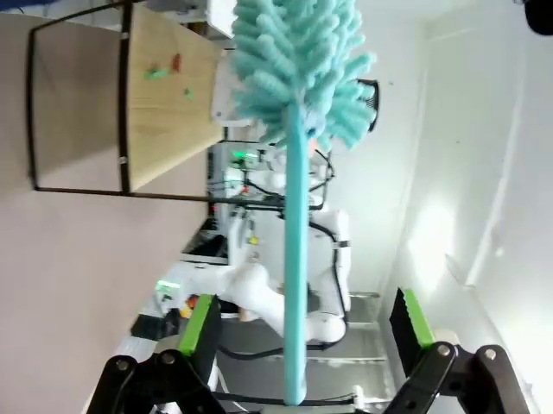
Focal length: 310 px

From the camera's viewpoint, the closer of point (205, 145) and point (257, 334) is point (205, 145).
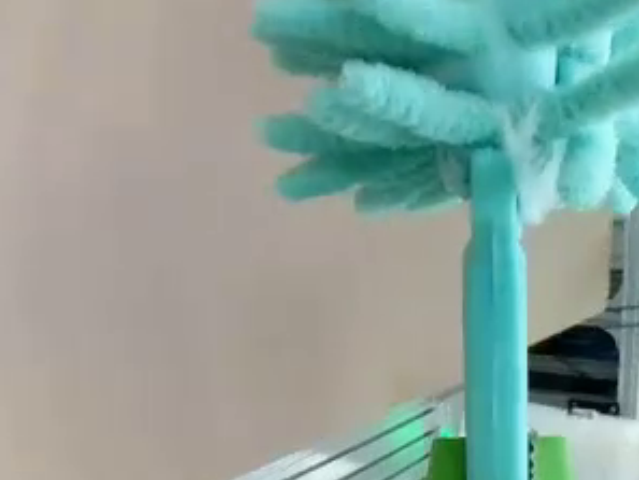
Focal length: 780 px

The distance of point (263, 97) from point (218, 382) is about 0.18 metres.
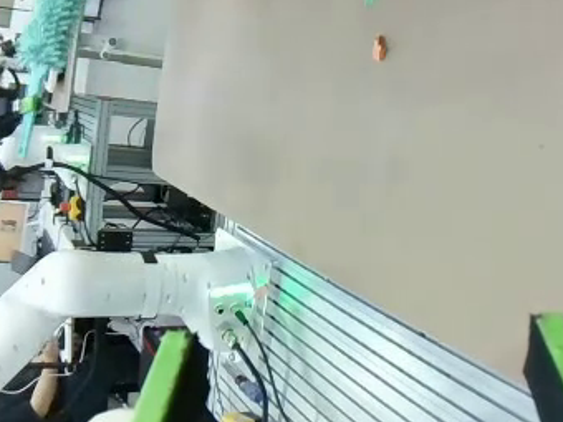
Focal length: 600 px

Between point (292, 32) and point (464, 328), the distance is 0.43 metres.
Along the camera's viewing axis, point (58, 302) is 0.89 metres out.
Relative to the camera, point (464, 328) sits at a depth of 0.47 metres.
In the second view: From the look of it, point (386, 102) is 0.11 metres from the camera.
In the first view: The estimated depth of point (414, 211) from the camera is 3.65 metres.
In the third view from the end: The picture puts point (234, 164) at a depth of 2.26 metres.
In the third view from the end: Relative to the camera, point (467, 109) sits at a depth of 2.43 metres.
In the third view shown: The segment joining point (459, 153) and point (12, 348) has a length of 0.75 metres.
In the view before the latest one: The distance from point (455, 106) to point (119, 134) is 0.32 metres.
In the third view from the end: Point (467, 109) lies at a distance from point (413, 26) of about 1.30 metres.
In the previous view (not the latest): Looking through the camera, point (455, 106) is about 0.11 metres away.
